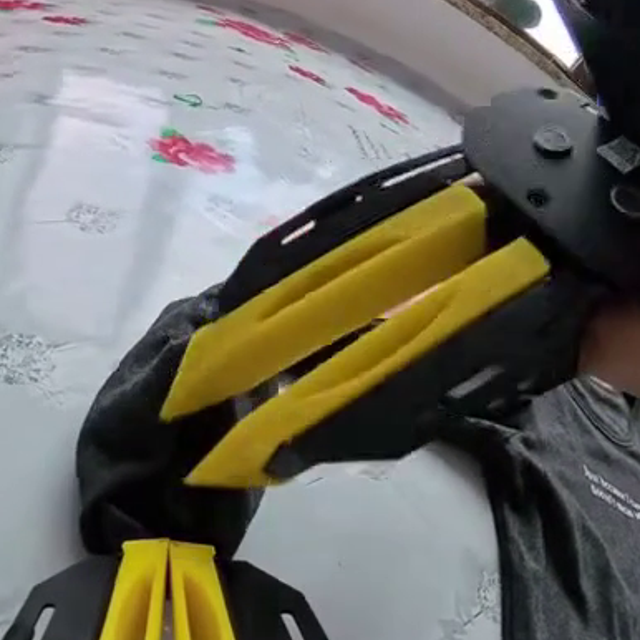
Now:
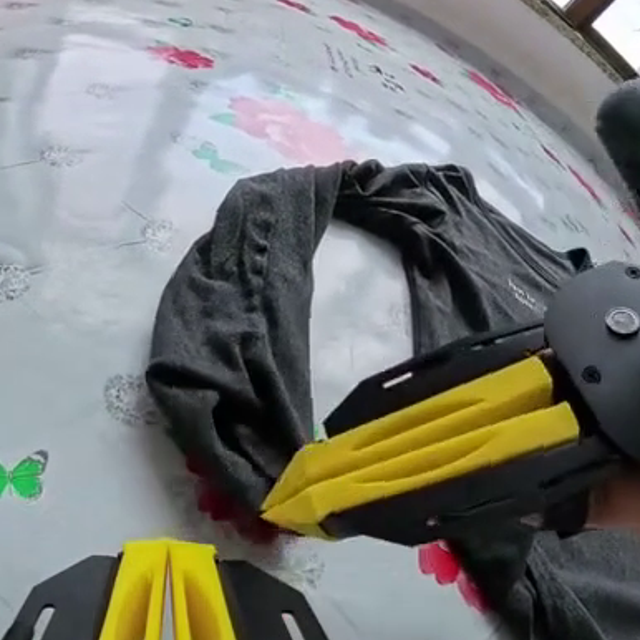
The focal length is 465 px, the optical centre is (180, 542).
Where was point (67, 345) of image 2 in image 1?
out of view
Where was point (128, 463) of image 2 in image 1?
out of view
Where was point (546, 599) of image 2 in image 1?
out of view
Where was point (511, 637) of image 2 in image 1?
out of view
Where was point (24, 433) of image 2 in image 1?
out of view
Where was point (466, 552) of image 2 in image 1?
out of view
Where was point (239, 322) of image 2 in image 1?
out of view
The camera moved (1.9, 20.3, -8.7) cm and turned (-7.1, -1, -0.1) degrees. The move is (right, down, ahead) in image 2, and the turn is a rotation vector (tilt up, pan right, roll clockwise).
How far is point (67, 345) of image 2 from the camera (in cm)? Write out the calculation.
Same point in image 1: out of view, so can't triangulate
Depth by eye: about 27.7 cm
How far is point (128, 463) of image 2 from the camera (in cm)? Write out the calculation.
Same point in image 1: out of view, so can't triangulate
Depth by eye: about 26.9 cm
